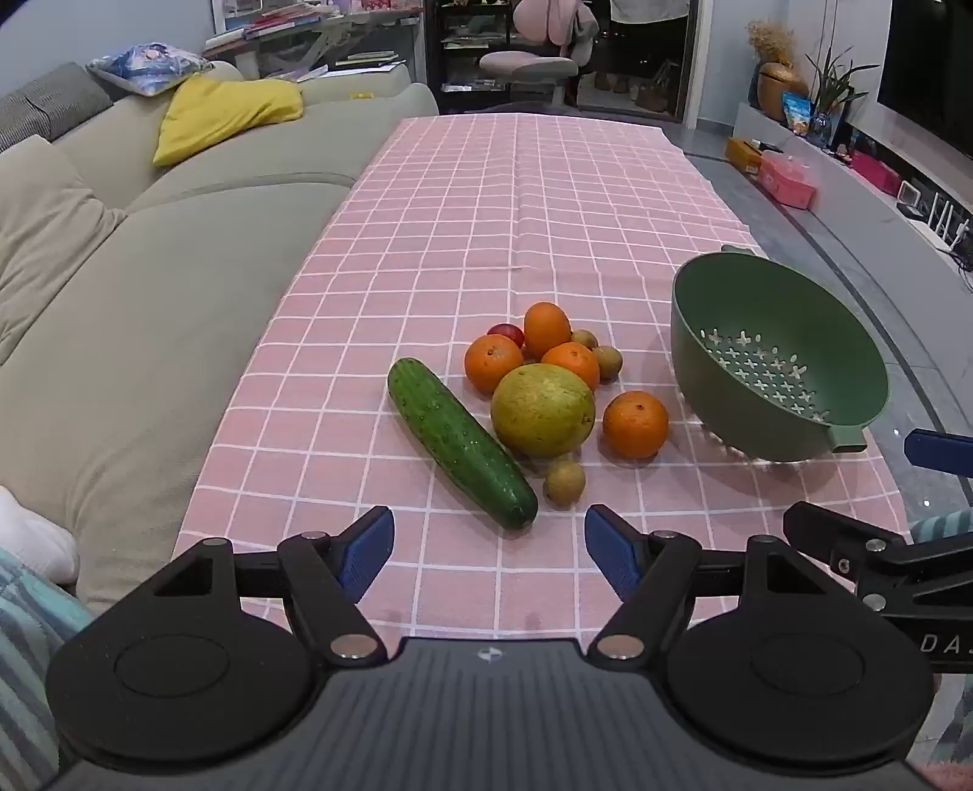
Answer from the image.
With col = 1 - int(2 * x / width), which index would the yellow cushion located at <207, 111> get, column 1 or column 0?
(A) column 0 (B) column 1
(B) column 1
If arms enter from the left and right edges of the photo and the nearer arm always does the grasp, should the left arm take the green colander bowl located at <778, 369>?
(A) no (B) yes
(A) no
